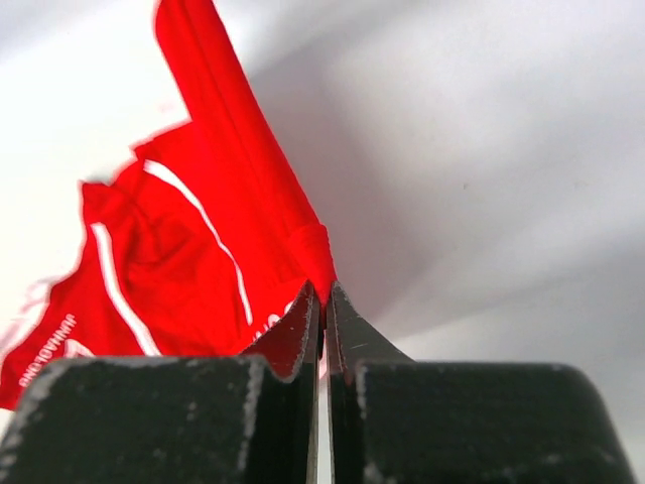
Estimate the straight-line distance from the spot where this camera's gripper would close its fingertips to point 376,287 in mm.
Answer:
96

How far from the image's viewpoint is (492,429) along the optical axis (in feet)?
0.101

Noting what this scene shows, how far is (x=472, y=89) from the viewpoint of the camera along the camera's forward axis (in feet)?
0.776

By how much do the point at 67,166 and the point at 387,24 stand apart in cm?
28.1

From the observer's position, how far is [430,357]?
0.740 ft

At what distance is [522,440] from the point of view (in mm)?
30

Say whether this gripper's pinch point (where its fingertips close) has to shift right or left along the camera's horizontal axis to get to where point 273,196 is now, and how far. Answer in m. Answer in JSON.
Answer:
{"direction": "left", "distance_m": 0.021}

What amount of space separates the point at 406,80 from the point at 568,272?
0.149 m

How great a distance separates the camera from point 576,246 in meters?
0.210

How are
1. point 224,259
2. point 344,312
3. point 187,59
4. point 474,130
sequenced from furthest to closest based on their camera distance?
point 224,259 → point 474,130 → point 187,59 → point 344,312

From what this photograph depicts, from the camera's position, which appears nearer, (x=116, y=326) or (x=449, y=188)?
(x=449, y=188)

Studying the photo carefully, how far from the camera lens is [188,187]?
282 millimetres

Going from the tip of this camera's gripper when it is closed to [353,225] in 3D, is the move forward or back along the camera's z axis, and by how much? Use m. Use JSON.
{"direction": "forward", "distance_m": 0.099}

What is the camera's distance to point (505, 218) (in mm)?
223

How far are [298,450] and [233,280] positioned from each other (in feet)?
0.682

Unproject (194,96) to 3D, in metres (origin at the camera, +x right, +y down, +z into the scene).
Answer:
(-0.062, -0.069, 0.182)

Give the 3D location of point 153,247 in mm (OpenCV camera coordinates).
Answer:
(-125, 2, 282)

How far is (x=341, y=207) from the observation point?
0.829 feet

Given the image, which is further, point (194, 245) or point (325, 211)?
point (194, 245)

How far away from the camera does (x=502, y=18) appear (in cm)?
23.6

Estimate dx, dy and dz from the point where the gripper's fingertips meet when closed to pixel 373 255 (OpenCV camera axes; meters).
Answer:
(0.030, -0.010, 0.093)

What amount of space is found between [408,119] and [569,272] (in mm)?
128

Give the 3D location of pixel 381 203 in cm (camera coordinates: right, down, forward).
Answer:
(3.4, -2.6, 24.5)

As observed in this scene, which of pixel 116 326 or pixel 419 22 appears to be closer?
pixel 419 22

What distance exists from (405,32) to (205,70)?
145 millimetres

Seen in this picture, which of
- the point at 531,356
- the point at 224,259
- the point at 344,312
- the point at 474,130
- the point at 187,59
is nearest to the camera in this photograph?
the point at 344,312

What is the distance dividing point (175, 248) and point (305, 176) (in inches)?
4.16
